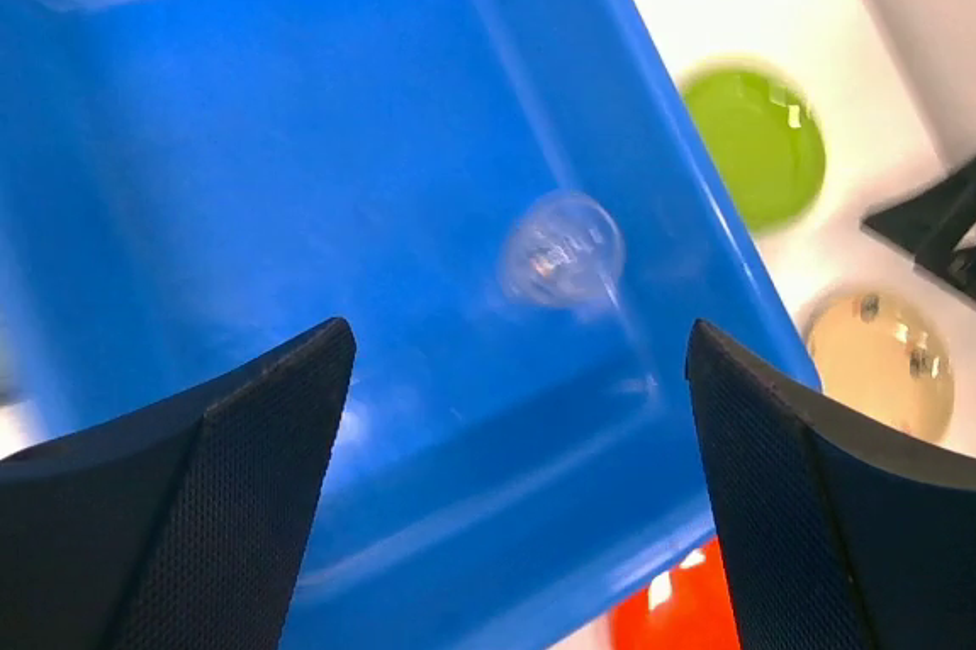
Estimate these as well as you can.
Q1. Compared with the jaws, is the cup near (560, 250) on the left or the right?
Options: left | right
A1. right

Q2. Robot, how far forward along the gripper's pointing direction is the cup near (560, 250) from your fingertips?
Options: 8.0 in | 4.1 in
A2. 8.0 in

